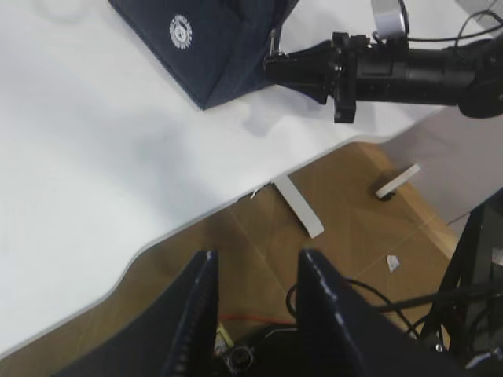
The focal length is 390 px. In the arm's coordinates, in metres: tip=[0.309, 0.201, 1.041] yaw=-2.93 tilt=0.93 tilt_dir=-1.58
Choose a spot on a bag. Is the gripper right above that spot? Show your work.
Bag: pixel (212, 43)
Where the gripper would land: (169, 357)
Error right in the picture ≈ 0.002 m
Error up in the picture ≈ 0.295 m
Picture right, in the arm's axes = (cos(yaw), sin(yaw)) = (cos(-2.93), sin(-2.93)) = (-0.978, -0.210)
Picture up, in the arm's axes = (-sin(yaw), cos(yaw)) = (0.210, -0.978)
Move = error right × picture right + error up × picture up = 0.002 × (-0.978, -0.210) + 0.295 × (0.210, -0.978) = (0.060, -0.289) m
Goal = tip + move = (0.309, 0.201) + (0.060, -0.289) = (0.369, -0.088) m
Distance to move = √(0.060² + (-0.289)²) = 0.295 m
Lined up (within 0.02 m)? 0.295 ≥ 0.02, so no
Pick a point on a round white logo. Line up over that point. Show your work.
Round white logo: pixel (181, 29)
Where the gripper would land: (169, 357)
Error right in the picture ≈ -0.032 m (measured in the arm's xy plane; from this camera angle, the point appears right of the landing spot)
Error up in the picture ≈ 0.322 m
Picture right, in the arm's axes = (cos(yaw), sin(yaw)) = (cos(-2.93), sin(-2.93)) = (-0.978, -0.210)
Picture up, in the arm's axes = (-sin(yaw), cos(yaw)) = (0.210, -0.978)
Move = error right × picture right + error up × picture up = -0.032 × (-0.978, -0.210) + 0.322 × (0.210, -0.978) = (0.099, -0.308) m
Goal = tip + move = (0.309, 0.201) + (0.099, -0.308) = (0.408, -0.107) m
Distance to move = √(0.099² + (-0.308)²) = 0.324 m
Lined up before moving (within 0.02 m)? 0.324 ≥ 0.02, so no
